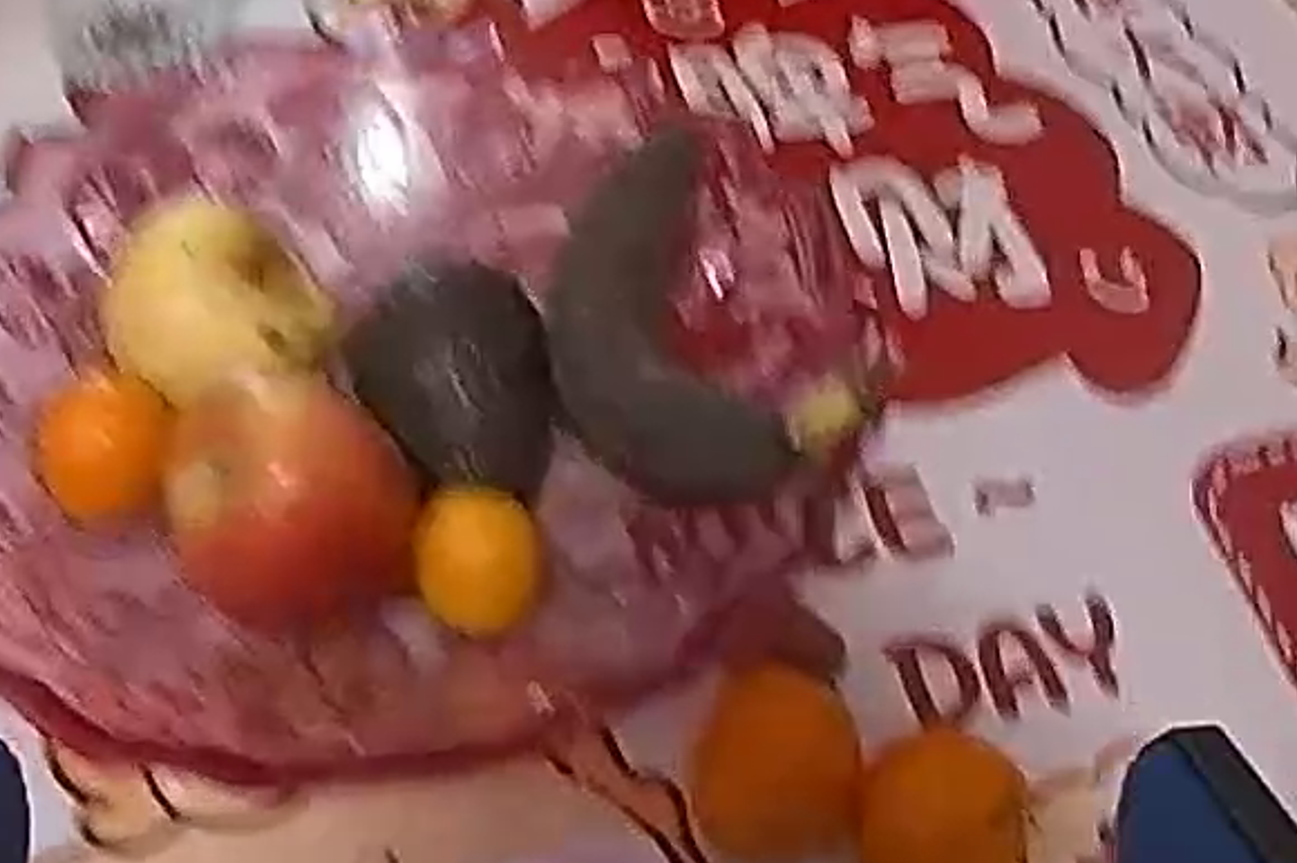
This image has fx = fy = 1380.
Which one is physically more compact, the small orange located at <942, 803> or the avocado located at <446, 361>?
The small orange
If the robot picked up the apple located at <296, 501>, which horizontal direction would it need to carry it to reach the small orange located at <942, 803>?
Right
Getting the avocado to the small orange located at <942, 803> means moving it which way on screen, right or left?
Right
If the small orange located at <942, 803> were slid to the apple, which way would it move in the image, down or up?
Up
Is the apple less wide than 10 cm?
Yep
